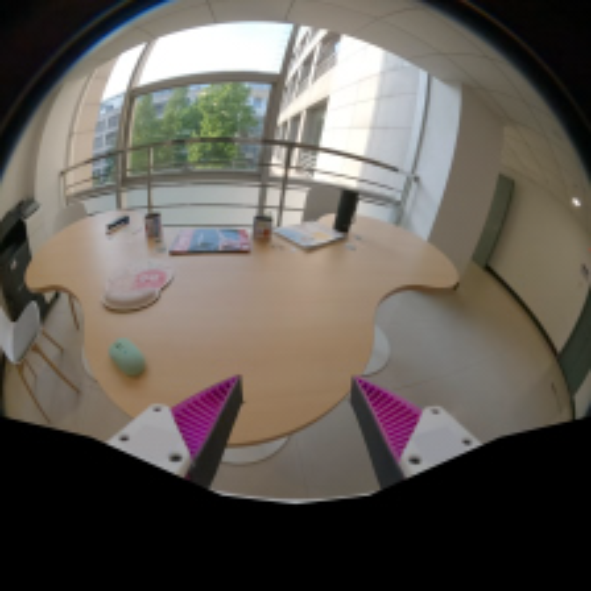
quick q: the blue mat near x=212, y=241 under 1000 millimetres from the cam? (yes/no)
Yes
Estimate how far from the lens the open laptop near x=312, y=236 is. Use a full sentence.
The open laptop near x=312, y=236 lies at roughly 936 millimetres from the camera.
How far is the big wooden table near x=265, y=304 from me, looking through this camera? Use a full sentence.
Judging by eye, the big wooden table near x=265, y=304 is 560 millimetres from the camera.
